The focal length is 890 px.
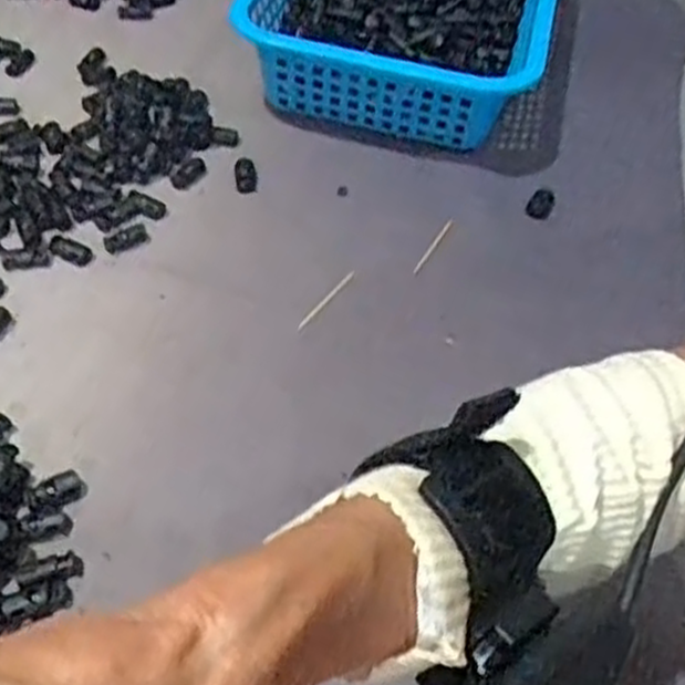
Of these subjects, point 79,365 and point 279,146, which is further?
point 279,146

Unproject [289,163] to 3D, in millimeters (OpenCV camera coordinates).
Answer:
(-38, -128, 626)

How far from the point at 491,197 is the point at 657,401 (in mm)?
344

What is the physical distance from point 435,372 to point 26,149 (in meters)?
0.320

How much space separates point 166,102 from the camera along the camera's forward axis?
62.9cm

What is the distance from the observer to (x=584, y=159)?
65.6 cm

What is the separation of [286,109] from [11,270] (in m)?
0.242

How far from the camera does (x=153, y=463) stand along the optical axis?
1.511ft

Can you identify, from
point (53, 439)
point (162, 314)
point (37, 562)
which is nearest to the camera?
point (37, 562)

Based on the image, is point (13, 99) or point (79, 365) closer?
point (79, 365)

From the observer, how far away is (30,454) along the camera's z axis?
455 mm

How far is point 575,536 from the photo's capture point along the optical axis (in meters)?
0.268

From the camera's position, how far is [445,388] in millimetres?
528

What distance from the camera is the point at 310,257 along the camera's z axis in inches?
22.64

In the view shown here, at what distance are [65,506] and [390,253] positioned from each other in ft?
0.860

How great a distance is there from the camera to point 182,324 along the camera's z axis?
0.527m

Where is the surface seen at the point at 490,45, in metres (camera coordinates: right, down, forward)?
(0.111, -0.222, 0.657)

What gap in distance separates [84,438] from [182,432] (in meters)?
0.051

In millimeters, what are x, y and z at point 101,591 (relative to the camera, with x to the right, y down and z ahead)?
(-112, 116, 414)

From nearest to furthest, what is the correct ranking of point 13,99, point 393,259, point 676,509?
point 676,509, point 393,259, point 13,99

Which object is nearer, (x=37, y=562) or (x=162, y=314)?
(x=37, y=562)

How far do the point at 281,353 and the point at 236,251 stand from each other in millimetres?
85

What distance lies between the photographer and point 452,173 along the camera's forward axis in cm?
62.7
